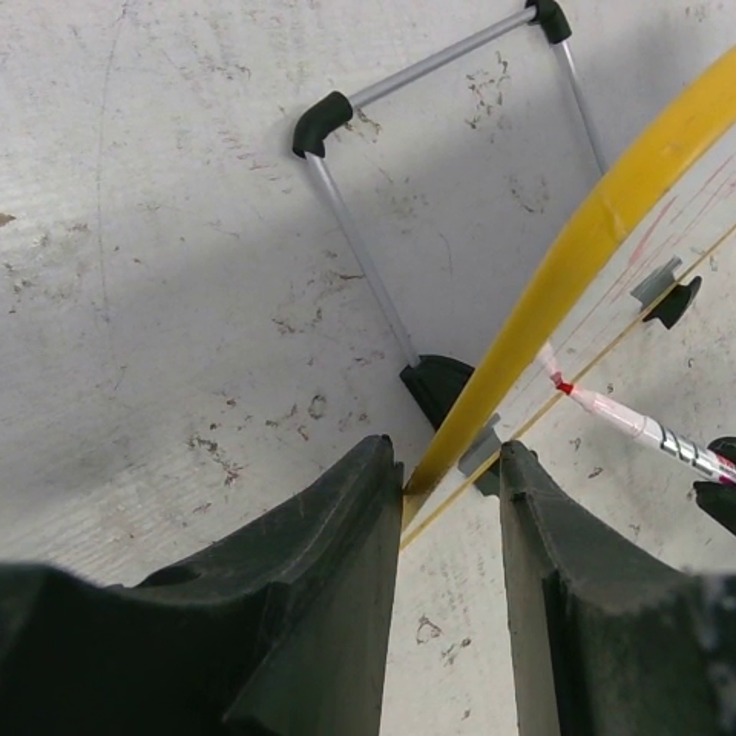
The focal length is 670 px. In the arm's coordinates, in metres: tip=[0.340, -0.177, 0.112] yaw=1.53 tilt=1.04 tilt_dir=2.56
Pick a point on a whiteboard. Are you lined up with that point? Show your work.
Whiteboard: at (621, 201)
Spot straight below the gripper: (257, 413)
Offset right in the image ≈ -0.024 m, ignoring height (the point only appears right of the landing spot because of the viewpoint)
Offset up in the image ≈ 0.042 m
Image right, in the arm's axes = (cos(yaw), sin(yaw)) = (cos(1.53), sin(1.53)) = (0.041, 0.999)
Image up, in the arm's axes = (-sin(yaw), cos(yaw)) = (-0.999, 0.041)
Move = offset right × image right + offset up × image up = -0.024 × (0.041, 0.999) + 0.042 × (-0.999, 0.041) = (-0.043, -0.022) m
New position = tip + move = (0.340, -0.177) + (-0.043, -0.022) = (0.297, -0.199) m
Distance to move = √((-0.043)² + (-0.022)²) = 0.048 m
Lined up (within 0.02 m)? 0.048 ≥ 0.02, so no
